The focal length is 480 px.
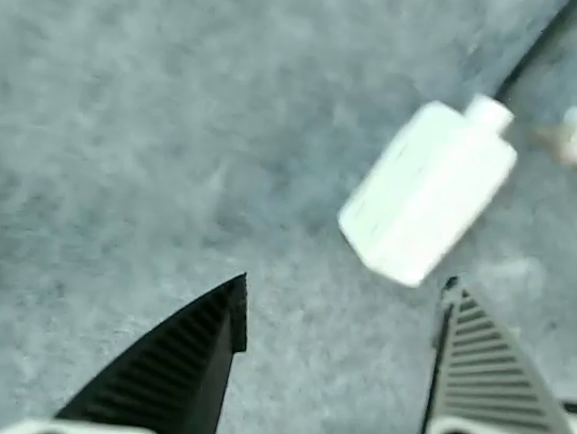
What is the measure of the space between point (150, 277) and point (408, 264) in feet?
0.288

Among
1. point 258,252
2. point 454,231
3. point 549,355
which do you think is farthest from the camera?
point 549,355

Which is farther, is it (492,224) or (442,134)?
(492,224)

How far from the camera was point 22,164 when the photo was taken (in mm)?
145

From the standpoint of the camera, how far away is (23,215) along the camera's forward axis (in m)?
0.153

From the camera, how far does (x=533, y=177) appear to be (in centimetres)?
16.2

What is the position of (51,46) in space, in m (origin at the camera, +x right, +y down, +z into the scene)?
(-0.065, -0.047, 0.130)

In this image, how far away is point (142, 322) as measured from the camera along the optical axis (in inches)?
6.99

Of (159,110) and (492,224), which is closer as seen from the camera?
(159,110)

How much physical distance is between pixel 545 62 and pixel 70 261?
6.37 inches

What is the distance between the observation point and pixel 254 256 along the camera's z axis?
6.60 inches

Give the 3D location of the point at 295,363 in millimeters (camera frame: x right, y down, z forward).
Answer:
(3, 59, 195)

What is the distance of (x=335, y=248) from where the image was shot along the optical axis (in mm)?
170

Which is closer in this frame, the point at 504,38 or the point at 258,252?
the point at 504,38

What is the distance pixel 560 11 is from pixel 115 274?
15.9 cm

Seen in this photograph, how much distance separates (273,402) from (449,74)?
0.480 ft

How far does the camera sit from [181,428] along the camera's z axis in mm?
82

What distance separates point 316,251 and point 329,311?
2.9 cm

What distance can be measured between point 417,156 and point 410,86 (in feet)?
0.073

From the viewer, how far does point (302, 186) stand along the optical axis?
15.6 cm

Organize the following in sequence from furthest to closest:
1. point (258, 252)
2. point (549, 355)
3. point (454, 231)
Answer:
point (549, 355) > point (258, 252) > point (454, 231)

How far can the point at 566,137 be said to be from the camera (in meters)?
0.156

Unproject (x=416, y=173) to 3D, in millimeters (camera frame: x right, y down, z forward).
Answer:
(36, -12, 137)
